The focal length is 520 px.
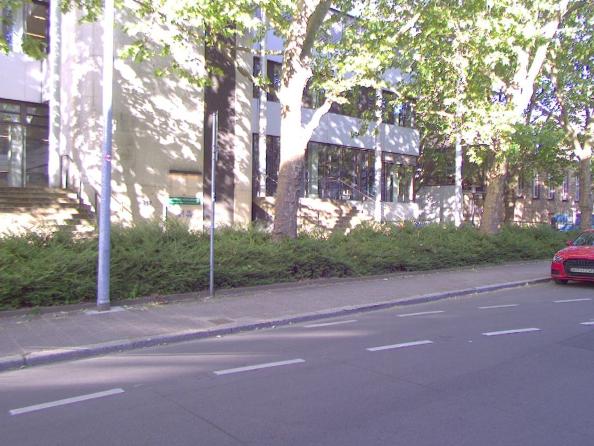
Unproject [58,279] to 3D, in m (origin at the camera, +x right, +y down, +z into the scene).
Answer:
(-3.70, 0.84, 7.93)

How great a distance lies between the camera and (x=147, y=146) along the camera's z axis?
17.0m

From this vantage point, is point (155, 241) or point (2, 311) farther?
point (155, 241)

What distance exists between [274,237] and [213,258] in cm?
243

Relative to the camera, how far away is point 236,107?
63.5ft

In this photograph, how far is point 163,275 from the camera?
908 centimetres

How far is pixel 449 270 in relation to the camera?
1439 centimetres

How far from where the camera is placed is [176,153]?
58.2 feet

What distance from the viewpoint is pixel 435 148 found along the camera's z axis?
4517cm

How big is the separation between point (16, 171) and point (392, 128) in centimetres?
2181

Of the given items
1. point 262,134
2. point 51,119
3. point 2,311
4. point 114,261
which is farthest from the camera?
point 262,134

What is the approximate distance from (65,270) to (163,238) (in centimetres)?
261

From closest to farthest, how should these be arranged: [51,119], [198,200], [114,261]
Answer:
[114,261], [51,119], [198,200]

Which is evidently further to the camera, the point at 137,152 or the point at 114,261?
the point at 137,152

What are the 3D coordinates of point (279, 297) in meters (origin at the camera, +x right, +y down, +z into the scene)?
(-0.33, 1.29, 9.40)

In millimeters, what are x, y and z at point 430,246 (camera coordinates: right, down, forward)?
(3710, 630, 14507)

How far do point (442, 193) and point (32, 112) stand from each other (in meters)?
32.6

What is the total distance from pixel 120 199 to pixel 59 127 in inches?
113

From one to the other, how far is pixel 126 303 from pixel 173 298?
0.87 metres

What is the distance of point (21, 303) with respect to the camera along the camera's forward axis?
749 centimetres

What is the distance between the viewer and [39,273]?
304 inches

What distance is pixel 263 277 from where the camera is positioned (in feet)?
33.9

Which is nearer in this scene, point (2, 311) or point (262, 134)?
point (2, 311)
